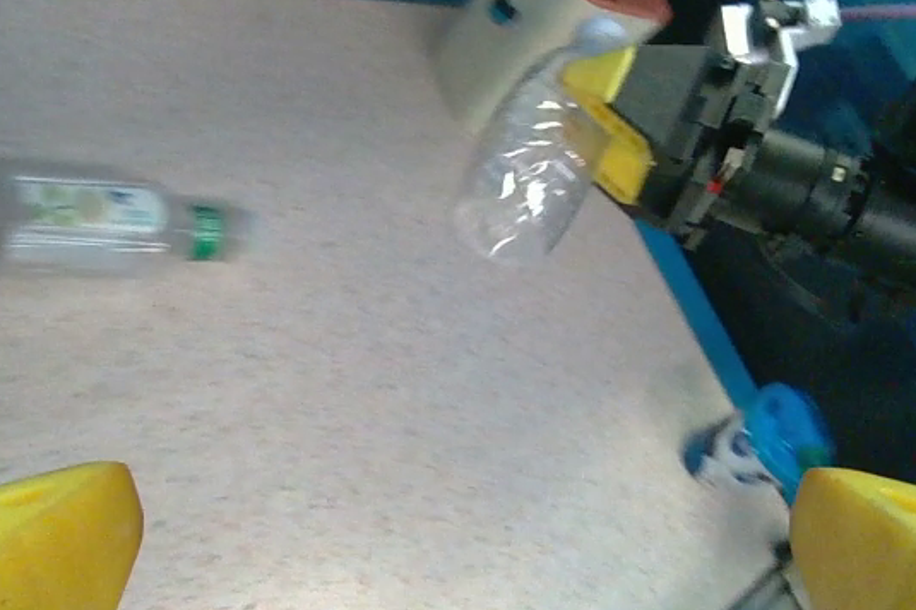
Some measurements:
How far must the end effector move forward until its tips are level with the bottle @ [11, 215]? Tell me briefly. Close to 27.8 centimetres.
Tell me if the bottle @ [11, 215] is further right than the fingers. No.
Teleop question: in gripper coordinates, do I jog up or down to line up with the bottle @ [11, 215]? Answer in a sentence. Go down.
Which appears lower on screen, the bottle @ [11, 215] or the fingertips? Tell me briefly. In the camera image, the fingertips appear lower than the bottle @ [11, 215].
